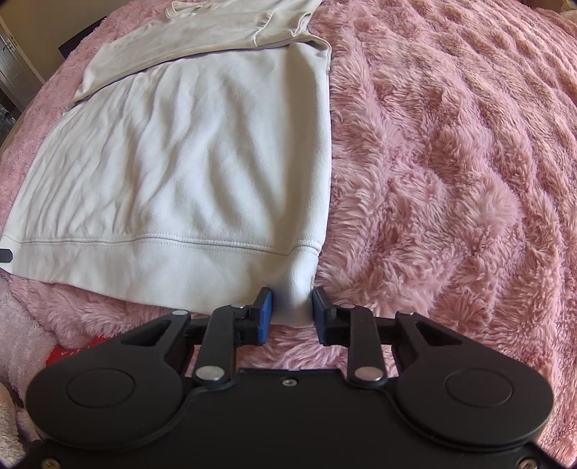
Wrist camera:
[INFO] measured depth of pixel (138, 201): 20.2 centimeters
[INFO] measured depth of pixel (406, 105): 21.7 centimeters
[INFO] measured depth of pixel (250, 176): 20.2 centimeters
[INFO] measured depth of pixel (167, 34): 35.0 centimeters
